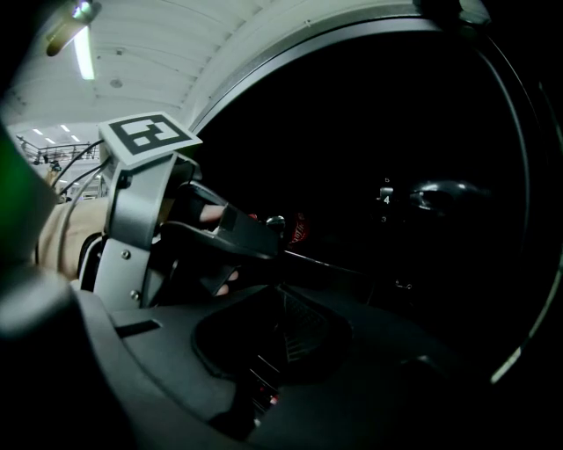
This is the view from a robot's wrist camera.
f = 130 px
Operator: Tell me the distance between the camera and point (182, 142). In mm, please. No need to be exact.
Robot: 77
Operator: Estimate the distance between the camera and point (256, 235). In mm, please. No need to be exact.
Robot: 108
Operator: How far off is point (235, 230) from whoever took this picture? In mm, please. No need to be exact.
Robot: 94
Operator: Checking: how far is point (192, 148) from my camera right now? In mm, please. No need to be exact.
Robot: 85
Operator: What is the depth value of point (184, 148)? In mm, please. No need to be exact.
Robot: 78
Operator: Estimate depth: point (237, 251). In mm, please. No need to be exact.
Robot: 97
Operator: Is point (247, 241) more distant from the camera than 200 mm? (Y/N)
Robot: N.
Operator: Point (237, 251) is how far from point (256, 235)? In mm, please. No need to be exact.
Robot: 20
